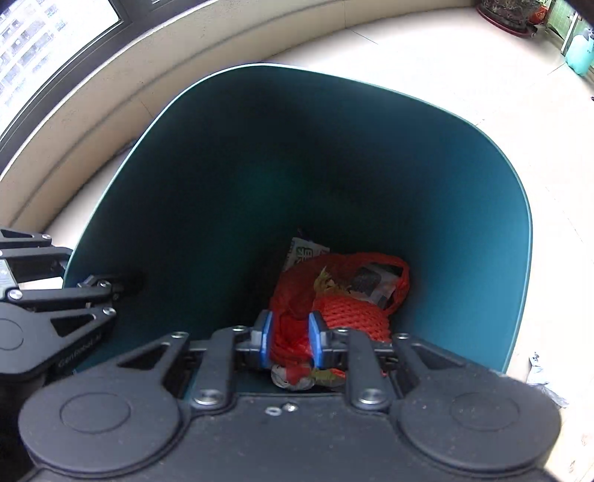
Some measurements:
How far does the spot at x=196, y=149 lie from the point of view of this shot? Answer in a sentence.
It's roughly 18.2 cm from the lens.
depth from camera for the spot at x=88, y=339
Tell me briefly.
Maybe 11.3 cm.
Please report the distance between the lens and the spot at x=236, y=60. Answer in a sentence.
It's 53.4 cm away.
